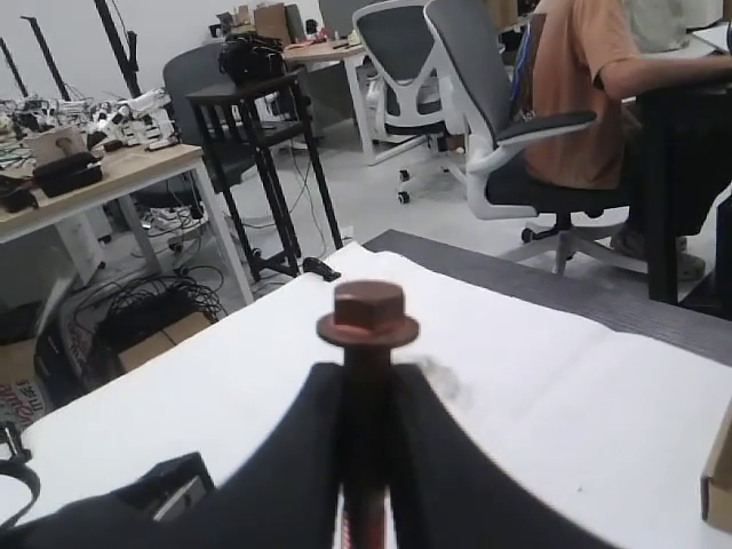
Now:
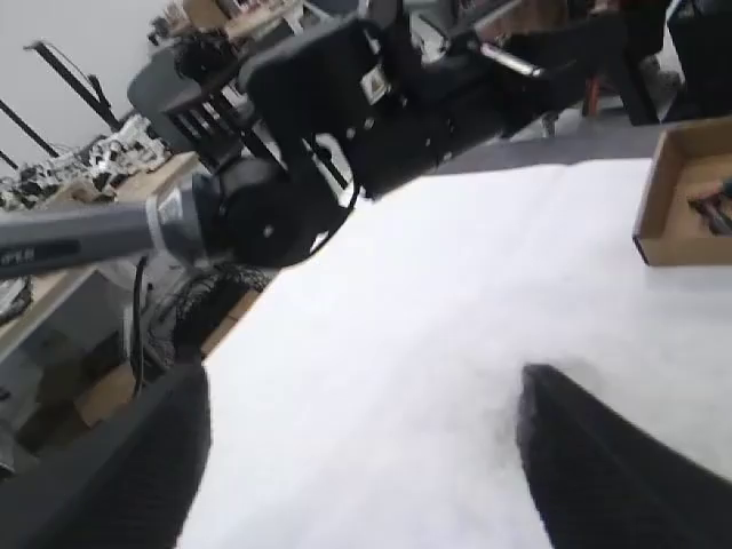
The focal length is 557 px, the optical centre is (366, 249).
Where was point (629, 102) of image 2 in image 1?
[654, 275]
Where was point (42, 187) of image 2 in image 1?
[39, 123]
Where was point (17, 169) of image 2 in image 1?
[26, 97]
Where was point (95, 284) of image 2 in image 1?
[42, 238]
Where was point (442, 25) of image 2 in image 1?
[493, 120]
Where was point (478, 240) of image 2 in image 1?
[478, 379]
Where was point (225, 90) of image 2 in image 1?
[259, 102]
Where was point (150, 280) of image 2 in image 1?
[104, 259]
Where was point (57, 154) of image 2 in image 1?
[69, 98]
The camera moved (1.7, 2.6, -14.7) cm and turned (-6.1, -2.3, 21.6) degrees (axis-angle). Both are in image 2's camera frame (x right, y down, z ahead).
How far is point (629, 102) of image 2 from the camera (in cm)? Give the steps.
In image 1: (654, 275)
Lens distortion: small
Corrected for the turn = (654, 275) rotated by (6.1, 2.3, -21.6) degrees = (664, 101)
Parallax in x = 664 - 629 = 35 px
Pixels from centre = 664 - 366 = 298 px
Depth = (focal length * move right - pixels from centre * move ahead) / parallax = (557 * 1.7 - 298 * (-14.7)) / 35 = (946.9 - (-4380.6)) / 35 = 5327.5 / 35 = 152.2 cm
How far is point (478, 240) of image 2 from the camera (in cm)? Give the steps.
In image 1: (478, 379)
Lens distortion: small
Corrected for the turn = (478, 379) rotated by (6.1, 2.3, -21.6) degrees = (528, 266)
Parallax in x = 528 - 478 = 50 px
Pixels from centre = 528 - 366 = 162 px
Depth = (focal length * move right - pixels from centre * move ahead) / parallax = (557 * 1.7 - 162 * (-14.7)) / 50 = (946.9 - (-2381.4)) / 50 = 3328.3 / 50 = 66.6 cm
